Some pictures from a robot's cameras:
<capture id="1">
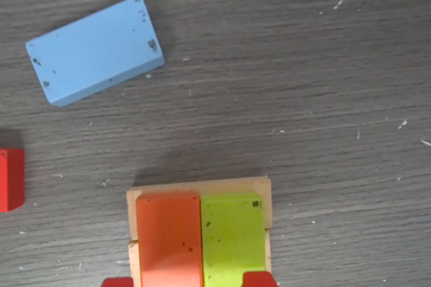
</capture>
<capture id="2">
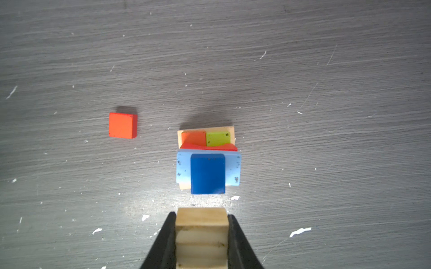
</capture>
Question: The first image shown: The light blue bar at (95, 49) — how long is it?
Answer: It's 6.0 centimeters long.

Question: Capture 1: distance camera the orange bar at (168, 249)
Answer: Depth: 12.6 centimeters.

